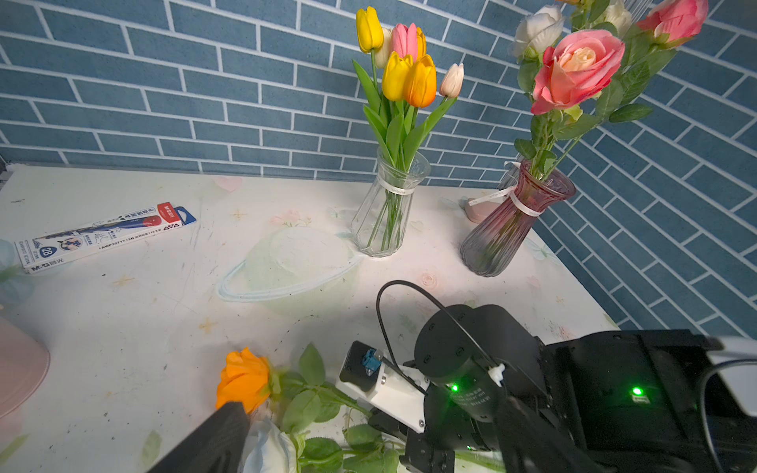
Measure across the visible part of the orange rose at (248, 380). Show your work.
Real span ≈ 4.9 cm
Opposite edges: (221, 376), (268, 383)
Span in pixels = √((268 - 221)² + (383 - 376)²) = 48 px
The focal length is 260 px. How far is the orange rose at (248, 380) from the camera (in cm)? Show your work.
Distance = focal length × real span / span in pixels = 260 × 4.9 / 48 = 26.5 cm
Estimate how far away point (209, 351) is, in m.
0.340
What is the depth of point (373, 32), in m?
0.346
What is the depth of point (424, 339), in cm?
20.4
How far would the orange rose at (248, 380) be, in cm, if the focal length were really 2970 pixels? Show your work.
Distance = focal length × real span / span in pixels = 2970 × 4.9 / 48 = 303.2 cm
